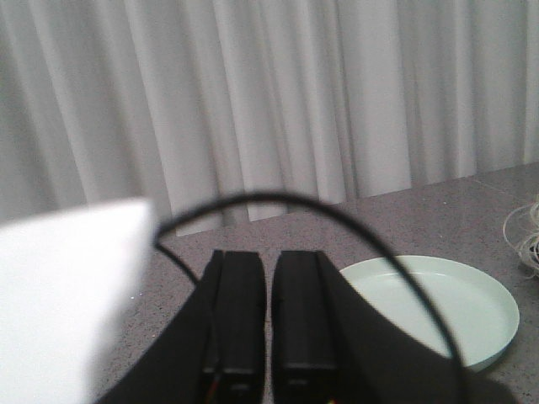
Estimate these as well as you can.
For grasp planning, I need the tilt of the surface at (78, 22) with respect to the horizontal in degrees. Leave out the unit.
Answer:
87
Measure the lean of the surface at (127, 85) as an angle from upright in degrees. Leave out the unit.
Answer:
3
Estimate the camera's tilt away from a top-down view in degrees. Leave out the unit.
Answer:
72
